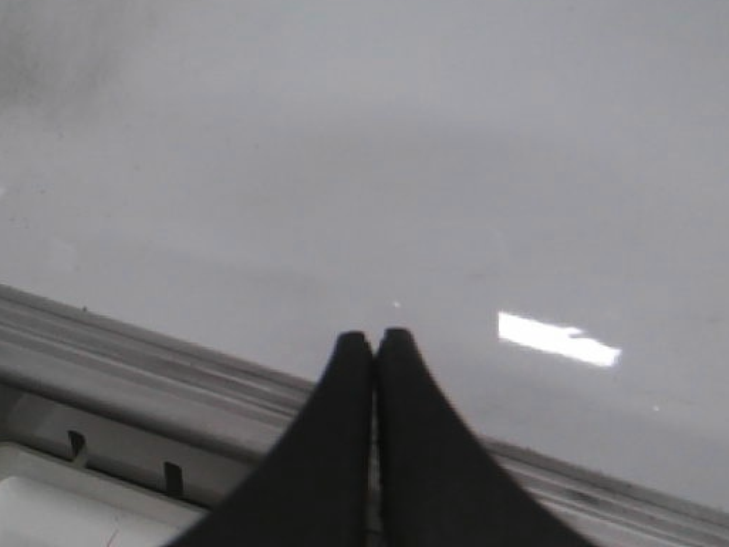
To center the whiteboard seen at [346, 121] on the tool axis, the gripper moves 0.007 metres left and 0.029 metres up.
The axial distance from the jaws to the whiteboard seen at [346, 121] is 0.060 metres.
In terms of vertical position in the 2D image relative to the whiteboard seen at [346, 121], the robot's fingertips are further down.
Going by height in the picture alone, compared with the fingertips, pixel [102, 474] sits lower.
